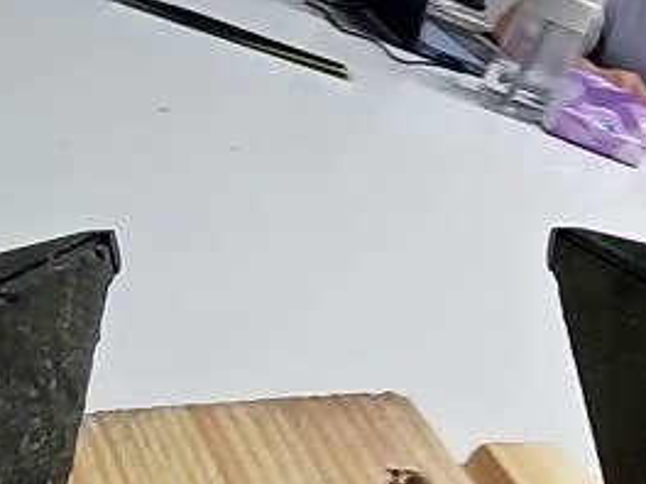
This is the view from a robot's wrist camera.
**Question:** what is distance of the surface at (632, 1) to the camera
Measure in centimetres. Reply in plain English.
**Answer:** The distance from the camera to the surface at (632, 1) is 123.2 cm.

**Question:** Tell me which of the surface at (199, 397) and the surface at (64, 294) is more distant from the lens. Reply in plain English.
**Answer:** Comparing how far the surface at (199, 397) and the surface at (64, 294) are from the camera, the farther is the surface at (199, 397).

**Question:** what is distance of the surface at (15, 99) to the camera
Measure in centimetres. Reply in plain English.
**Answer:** The distance from the camera to the surface at (15, 99) comes out to 34.9 cm.

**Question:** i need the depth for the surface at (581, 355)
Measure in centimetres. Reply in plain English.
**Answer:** Measured from the camera, the surface at (581, 355) is 9.5 cm away.

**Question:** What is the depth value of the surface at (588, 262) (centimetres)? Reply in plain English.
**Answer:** In this image, the depth of the surface at (588, 262) is roughly 9.0 cm.

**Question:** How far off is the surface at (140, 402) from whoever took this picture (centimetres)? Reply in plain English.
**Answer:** From where the picture was taken, the surface at (140, 402) is about 21.8 cm away.

